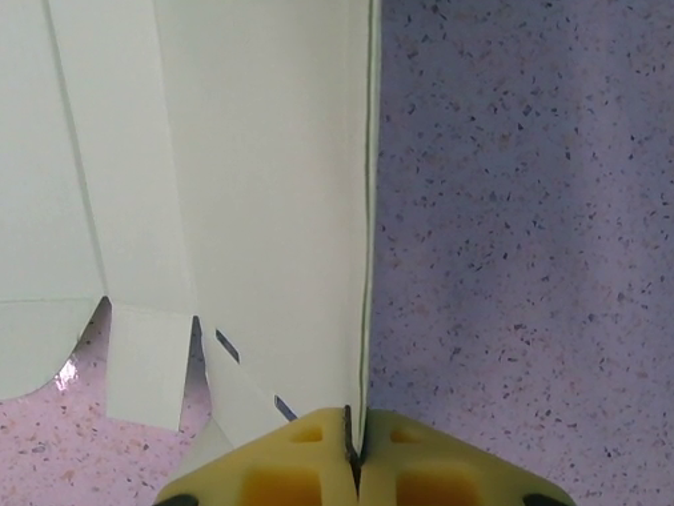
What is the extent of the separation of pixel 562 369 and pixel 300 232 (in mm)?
190

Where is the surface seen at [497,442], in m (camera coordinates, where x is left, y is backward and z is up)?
(-0.078, -0.251, -0.092)

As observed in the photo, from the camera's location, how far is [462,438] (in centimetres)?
24.8

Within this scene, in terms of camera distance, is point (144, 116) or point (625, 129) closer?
point (144, 116)

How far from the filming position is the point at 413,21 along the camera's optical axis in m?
0.211

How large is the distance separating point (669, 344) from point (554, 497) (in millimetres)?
237

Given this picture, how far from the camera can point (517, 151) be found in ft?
0.742

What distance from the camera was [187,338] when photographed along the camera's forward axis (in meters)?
0.197

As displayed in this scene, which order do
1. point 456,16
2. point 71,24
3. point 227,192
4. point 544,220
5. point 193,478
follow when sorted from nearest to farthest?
point 193,478
point 227,192
point 71,24
point 456,16
point 544,220

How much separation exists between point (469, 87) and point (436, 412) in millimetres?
148

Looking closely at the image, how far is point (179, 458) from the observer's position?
233mm

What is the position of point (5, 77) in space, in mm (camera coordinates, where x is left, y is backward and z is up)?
(112, -177, 59)

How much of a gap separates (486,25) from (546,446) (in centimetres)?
19.9

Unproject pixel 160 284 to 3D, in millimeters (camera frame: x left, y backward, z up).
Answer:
(66, -197, -12)

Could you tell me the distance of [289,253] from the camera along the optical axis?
118mm

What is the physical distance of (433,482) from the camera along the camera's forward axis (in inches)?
2.76

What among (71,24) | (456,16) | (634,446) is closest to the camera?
(71,24)

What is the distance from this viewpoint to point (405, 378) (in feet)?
0.784

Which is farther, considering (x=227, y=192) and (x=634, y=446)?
(x=634, y=446)

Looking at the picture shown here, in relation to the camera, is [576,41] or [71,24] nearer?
[71,24]

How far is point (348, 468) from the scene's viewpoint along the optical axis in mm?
69

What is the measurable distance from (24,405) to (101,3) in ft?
0.536
